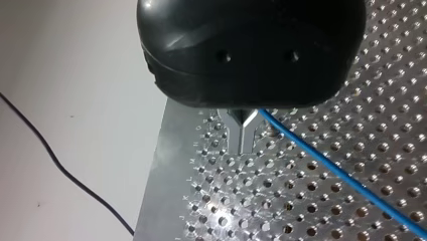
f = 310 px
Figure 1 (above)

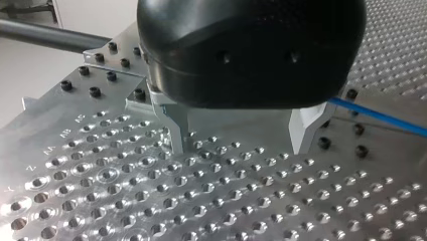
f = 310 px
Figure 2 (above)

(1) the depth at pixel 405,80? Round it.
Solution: approx. 0.4 m
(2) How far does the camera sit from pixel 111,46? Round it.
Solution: approx. 0.4 m
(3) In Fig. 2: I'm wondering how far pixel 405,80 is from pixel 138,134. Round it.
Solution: approx. 0.3 m
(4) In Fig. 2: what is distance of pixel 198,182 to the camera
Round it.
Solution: approx. 0.2 m
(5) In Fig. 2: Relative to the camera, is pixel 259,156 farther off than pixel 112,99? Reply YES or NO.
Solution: NO
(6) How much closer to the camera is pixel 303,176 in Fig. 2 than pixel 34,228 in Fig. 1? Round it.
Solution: 1.0 m
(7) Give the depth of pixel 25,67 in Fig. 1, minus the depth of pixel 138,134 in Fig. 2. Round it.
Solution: 1.4 m
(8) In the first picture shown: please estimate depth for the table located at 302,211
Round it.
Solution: approx. 0.3 m
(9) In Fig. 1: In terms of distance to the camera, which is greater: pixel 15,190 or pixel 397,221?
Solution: pixel 15,190
